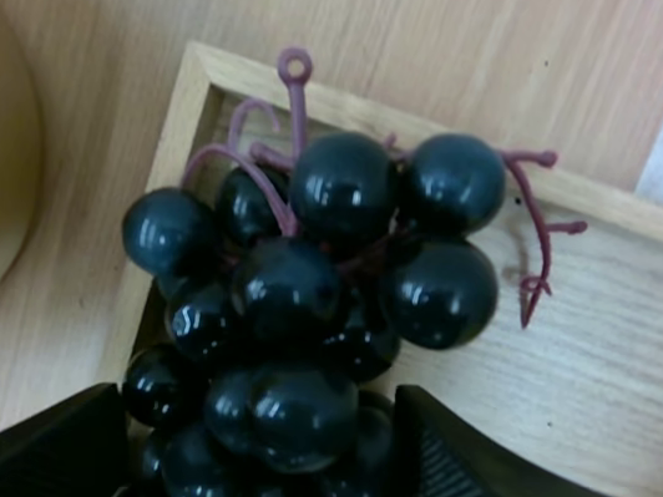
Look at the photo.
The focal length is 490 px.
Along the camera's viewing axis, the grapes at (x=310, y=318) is 8.5 cm out.
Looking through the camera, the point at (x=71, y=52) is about 14.1 cm away.
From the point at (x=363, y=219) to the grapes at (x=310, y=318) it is 2.0 cm.
